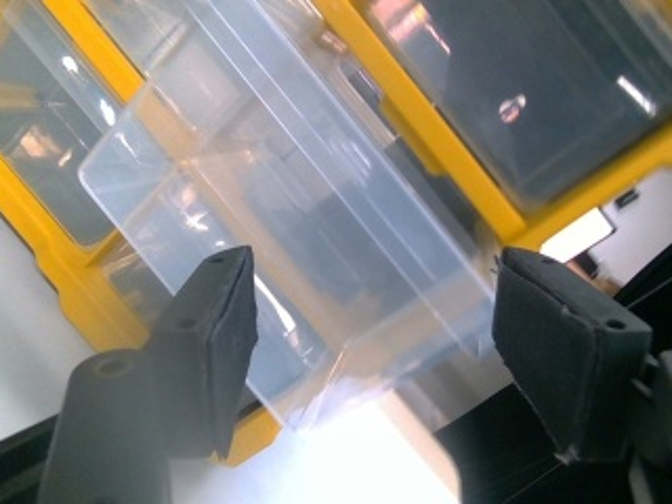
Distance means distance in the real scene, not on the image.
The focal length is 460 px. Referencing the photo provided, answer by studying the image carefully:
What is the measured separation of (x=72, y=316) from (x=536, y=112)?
0.249 meters

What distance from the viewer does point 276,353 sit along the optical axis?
0.510ft

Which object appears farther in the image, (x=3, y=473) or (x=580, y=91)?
(x=580, y=91)

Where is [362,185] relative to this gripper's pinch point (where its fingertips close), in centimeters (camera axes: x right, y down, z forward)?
(-0.1, -2.8, 2.2)

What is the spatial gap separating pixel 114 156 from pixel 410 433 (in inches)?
16.73

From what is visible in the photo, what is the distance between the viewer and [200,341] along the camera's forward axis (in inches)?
2.78

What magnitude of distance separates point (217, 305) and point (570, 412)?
6.3cm

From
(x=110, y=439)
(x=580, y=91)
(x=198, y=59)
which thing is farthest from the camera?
(x=580, y=91)

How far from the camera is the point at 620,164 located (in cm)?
17.6

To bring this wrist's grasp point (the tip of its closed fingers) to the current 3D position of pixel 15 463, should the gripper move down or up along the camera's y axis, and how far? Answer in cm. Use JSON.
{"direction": "down", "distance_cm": 2.0}

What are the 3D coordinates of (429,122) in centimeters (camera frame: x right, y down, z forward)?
(3.8, -5.3, 18.6)

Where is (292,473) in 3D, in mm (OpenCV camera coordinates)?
(-29, 150, 306)

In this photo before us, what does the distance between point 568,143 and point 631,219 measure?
6.045 ft

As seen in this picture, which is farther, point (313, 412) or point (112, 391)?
point (313, 412)

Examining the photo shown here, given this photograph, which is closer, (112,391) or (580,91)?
(112,391)

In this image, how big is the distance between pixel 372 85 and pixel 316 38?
0.098ft

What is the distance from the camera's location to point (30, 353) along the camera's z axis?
0.719ft

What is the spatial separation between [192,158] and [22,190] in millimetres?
158

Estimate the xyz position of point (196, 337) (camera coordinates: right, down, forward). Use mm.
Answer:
(-22, 13, 70)

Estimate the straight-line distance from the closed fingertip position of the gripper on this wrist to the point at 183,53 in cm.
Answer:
9.0

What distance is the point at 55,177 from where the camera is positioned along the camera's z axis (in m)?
0.243

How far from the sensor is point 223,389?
0.080 m

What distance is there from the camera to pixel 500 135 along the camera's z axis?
18.9 centimetres

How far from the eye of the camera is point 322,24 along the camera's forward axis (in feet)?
0.611

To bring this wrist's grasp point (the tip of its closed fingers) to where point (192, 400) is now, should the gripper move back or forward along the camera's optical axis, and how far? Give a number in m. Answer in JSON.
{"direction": "back", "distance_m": 0.039}

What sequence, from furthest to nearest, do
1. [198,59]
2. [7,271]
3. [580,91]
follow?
[7,271] → [580,91] → [198,59]

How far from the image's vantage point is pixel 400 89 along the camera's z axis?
0.608ft
